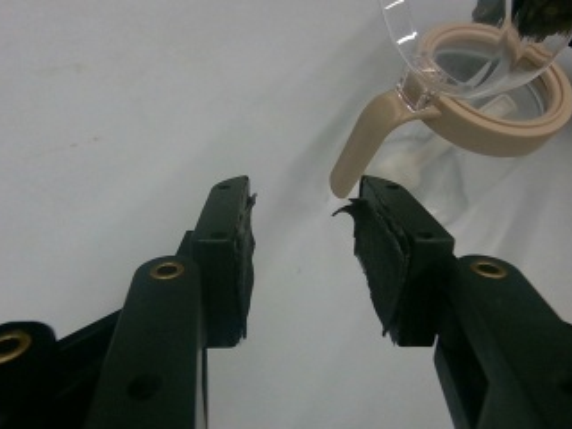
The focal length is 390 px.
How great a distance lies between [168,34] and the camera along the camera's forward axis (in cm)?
31.1

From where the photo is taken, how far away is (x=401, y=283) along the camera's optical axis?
80mm

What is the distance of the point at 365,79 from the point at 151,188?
19.6 centimetres

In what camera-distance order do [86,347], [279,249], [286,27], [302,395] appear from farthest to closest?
[286,27], [279,249], [302,395], [86,347]

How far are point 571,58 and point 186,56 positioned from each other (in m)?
0.365

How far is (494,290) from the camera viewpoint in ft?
0.224

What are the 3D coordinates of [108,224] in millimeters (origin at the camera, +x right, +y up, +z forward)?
(-103, -6, 220)

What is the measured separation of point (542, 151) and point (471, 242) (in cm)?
12.1

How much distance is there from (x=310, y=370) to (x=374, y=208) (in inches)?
5.13

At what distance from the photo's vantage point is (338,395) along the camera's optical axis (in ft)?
0.635

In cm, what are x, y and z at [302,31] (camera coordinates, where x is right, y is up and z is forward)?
(1.5, 16.2, 34.0)

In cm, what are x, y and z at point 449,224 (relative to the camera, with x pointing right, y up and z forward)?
(10.9, -0.6, 26.0)

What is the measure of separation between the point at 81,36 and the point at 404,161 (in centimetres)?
26.6

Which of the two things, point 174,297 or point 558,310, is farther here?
point 558,310

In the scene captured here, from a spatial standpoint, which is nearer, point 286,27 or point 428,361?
point 428,361

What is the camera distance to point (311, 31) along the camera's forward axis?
1.122 ft

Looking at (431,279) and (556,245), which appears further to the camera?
(556,245)

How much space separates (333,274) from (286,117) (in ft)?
0.409

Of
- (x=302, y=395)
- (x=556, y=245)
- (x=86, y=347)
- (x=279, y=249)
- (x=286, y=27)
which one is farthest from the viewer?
(x=286, y=27)

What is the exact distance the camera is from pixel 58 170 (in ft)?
0.762

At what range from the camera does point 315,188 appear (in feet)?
0.843

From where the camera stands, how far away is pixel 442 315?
0.257 feet

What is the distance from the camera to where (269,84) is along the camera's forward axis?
0.300m
